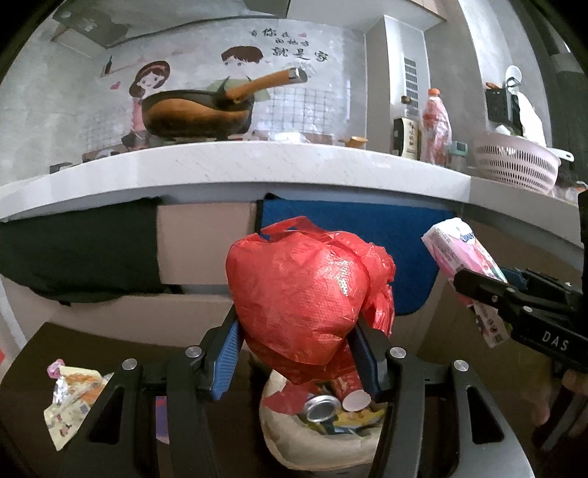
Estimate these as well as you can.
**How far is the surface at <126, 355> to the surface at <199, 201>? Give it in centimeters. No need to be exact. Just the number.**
33

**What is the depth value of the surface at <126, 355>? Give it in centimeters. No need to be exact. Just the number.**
31

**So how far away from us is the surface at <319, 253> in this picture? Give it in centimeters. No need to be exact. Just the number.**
10

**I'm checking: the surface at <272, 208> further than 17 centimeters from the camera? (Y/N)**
Y

